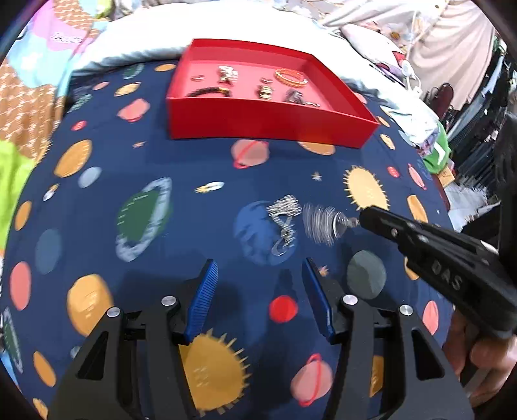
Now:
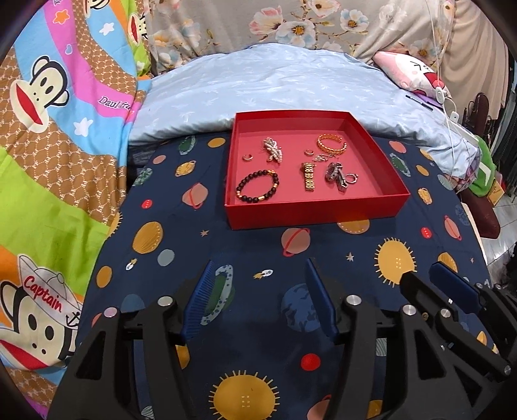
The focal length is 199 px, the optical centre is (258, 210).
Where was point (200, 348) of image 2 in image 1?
[127, 297]
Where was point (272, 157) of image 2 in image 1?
[225, 78]
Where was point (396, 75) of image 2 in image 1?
[362, 46]
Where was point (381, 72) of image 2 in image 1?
[346, 42]
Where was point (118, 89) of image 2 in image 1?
[73, 26]
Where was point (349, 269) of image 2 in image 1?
[317, 190]
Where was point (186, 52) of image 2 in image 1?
[150, 1]
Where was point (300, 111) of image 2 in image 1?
[261, 44]
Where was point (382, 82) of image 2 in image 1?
[347, 48]
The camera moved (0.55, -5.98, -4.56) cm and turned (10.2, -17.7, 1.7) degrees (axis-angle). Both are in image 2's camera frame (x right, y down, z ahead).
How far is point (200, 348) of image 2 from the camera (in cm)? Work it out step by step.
Same point in image 1: (127, 297)
Lens distortion: too large to triangulate
Depth by eye ≈ 16.3 cm
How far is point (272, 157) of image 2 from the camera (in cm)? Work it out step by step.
Same point in image 1: (225, 78)
Lens distortion: too large to triangulate
Depth by eye ≈ 32.5 cm
